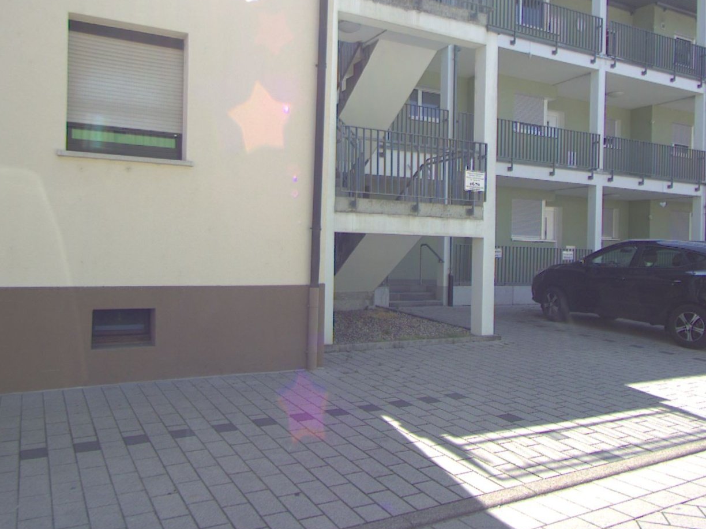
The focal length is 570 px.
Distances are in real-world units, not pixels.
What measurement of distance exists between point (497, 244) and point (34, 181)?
11.4 meters

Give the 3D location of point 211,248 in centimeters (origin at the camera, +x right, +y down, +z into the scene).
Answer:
(-157, -17, 616)

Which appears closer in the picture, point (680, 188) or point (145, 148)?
point (145, 148)

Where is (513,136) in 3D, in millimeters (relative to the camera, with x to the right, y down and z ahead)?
(4571, -3547, 16695)

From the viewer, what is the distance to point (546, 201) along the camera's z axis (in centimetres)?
1885

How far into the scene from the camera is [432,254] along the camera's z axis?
1637 centimetres

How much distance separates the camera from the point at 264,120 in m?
6.37

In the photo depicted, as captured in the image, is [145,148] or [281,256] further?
[281,256]

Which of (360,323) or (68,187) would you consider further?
(360,323)

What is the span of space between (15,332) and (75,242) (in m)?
0.99

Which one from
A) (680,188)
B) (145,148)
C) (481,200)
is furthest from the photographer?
(680,188)

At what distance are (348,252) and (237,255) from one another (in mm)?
4488

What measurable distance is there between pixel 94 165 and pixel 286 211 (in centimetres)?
216

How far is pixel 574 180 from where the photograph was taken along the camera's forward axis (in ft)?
54.4

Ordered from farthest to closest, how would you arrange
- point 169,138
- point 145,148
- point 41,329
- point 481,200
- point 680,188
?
point 680,188, point 481,200, point 169,138, point 145,148, point 41,329

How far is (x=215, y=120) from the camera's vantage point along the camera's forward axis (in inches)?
240

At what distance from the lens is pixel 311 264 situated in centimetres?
673

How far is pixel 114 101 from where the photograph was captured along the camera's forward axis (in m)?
5.69

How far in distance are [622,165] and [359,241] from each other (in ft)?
45.3

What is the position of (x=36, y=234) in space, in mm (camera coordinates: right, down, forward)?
(-3077, -278, 5275)

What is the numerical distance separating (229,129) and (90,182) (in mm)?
1584

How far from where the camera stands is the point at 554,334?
9.42 meters

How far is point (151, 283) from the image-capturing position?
5824 millimetres
